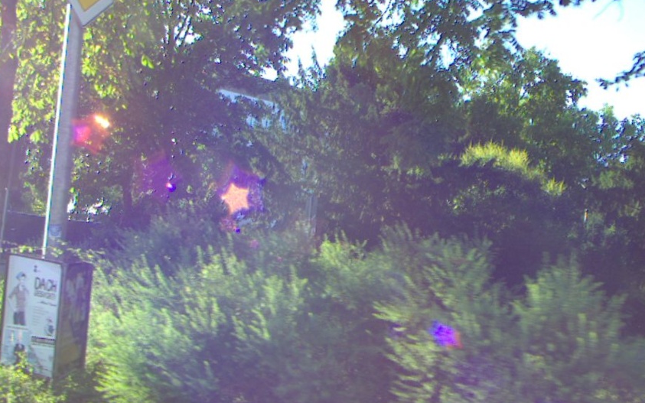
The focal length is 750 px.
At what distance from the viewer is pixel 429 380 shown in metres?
4.03

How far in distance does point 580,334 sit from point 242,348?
6.42ft

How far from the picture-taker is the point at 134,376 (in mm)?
4606

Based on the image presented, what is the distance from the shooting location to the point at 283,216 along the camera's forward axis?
24467mm

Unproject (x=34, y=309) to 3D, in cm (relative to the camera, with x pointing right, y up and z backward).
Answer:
(-222, -80, -573)

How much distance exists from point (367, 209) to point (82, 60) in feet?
53.9

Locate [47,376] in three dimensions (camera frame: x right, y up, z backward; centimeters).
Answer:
(-210, -129, -564)

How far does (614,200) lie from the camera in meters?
37.9

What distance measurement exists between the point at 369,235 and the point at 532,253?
5.87 metres

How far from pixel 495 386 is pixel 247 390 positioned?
1797 mm

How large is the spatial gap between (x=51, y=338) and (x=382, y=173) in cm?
1910

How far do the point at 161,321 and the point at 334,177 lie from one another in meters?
19.3

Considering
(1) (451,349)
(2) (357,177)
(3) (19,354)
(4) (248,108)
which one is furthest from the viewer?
(2) (357,177)

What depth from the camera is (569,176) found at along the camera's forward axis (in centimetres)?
3771

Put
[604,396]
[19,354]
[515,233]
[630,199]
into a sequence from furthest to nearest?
[630,199]
[515,233]
[19,354]
[604,396]

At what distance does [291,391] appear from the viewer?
14.1 ft

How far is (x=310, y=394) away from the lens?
431 cm

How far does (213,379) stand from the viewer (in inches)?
179

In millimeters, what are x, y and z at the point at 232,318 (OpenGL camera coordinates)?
(-561, -697, -4631)

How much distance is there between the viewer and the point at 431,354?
393 cm

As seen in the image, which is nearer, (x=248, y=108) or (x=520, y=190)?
(x=248, y=108)

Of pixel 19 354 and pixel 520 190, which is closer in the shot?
pixel 19 354

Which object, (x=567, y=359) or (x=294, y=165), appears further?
(x=294, y=165)
